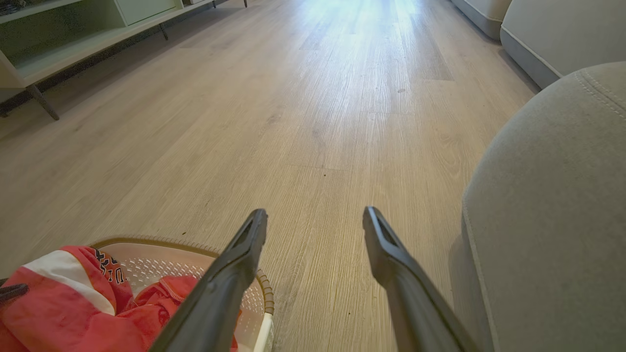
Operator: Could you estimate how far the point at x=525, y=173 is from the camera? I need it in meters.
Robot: 0.249 m
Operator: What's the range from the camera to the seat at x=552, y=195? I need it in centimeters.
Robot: 21.1 cm
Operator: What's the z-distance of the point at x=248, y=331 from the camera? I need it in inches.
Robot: 13.3 in
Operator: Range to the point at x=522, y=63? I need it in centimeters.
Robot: 96.5 cm
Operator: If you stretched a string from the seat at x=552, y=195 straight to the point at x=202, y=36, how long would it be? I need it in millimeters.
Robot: 1938 mm
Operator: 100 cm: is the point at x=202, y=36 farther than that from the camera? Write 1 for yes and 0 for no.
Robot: 1
